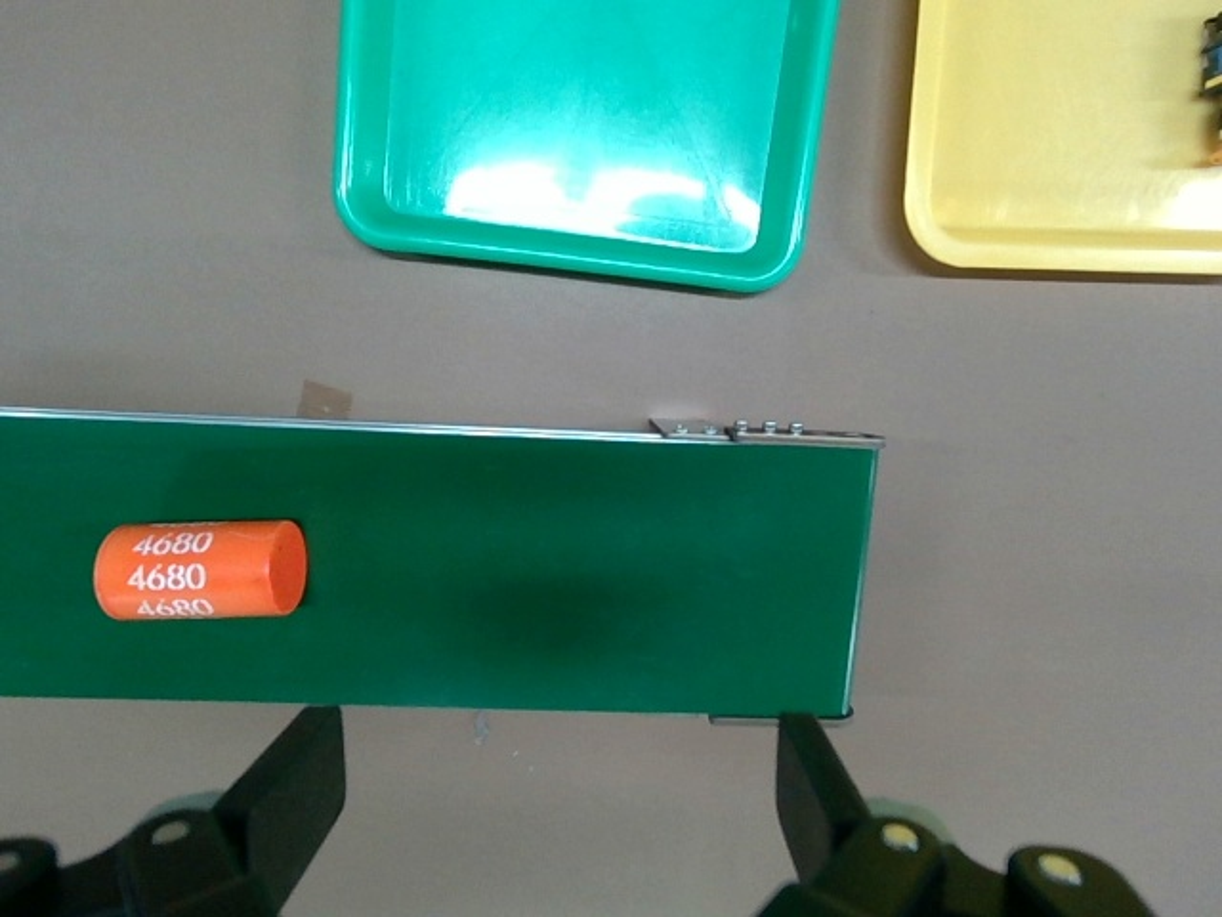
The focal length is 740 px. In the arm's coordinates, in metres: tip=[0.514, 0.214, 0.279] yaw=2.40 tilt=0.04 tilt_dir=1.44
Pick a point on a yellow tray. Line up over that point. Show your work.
Yellow tray: pixel (1062, 134)
Where the gripper would land: (580, 516)
Gap right in the image: about 0.278 m
Gap up in the image: about 0.200 m
Image right, in the arm's axes = (cos(yaw), sin(yaw)) = (cos(2.40), sin(2.40)) = (-0.737, 0.675)
Image up, in the arm's axes = (-sin(yaw), cos(yaw)) = (-0.675, -0.737)
Move = gap right * image right + gap up * image up = 0.278 * (-0.737, 0.675) + 0.200 * (-0.675, -0.737) = (-0.340, 0.040) m
New position = tip + move = (0.514, 0.214) + (-0.340, 0.040) = (0.174, 0.254) m
Length of the move = sqrt((-0.340)^2 + 0.040^2) = 0.342 m
Lined up to begin with (within 0.02 m)? 0.342 >= 0.02, so no
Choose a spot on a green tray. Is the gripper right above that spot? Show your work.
Green tray: pixel (625, 138)
Where the gripper would land: (580, 516)
Gap right in the image: about 0.029 m
Gap up in the image: about 0.199 m
Image right, in the arm's axes = (cos(yaw), sin(yaw)) = (cos(2.40), sin(2.40)) = (-0.737, 0.675)
Image up, in the arm's axes = (-sin(yaw), cos(yaw)) = (-0.675, -0.737)
Move = gap right * image right + gap up * image up = 0.029 * (-0.737, 0.675) + 0.199 * (-0.675, -0.737) = (-0.156, -0.127) m
New position = tip + move = (0.514, 0.214) + (-0.156, -0.127) = (0.358, 0.087) m
Length of the move = sqrt((-0.156)^2 + (-0.127)^2) = 0.201 m
Lined up (within 0.02 m)? 0.201 >= 0.02, so no
